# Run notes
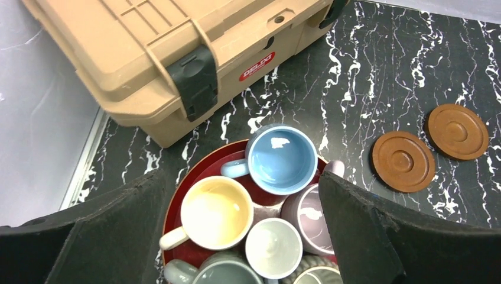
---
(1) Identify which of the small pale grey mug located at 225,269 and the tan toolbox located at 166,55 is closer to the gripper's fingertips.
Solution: the tan toolbox
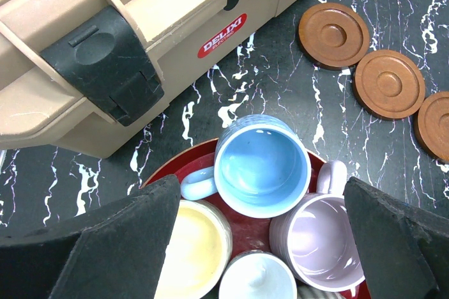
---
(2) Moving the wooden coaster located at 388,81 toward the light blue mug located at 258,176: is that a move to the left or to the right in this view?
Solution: left
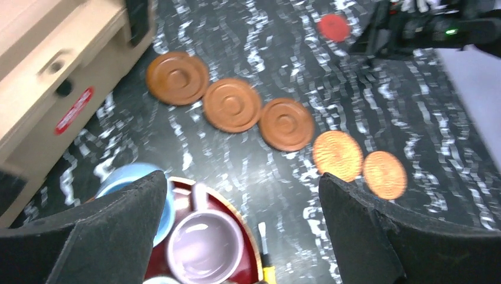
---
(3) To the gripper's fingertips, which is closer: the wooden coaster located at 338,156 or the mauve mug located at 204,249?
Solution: the mauve mug
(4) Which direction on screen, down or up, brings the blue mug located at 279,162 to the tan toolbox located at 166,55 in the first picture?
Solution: up
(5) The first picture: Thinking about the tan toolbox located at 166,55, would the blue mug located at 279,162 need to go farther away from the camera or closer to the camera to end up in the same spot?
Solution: closer
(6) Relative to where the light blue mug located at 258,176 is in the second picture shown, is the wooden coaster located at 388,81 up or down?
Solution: up
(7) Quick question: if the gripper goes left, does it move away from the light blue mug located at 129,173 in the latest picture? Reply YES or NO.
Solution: NO
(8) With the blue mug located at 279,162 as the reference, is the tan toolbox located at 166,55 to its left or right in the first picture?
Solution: left
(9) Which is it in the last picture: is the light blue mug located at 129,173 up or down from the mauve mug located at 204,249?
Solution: up
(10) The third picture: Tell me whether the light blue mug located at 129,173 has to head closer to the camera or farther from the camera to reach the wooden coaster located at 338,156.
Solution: farther
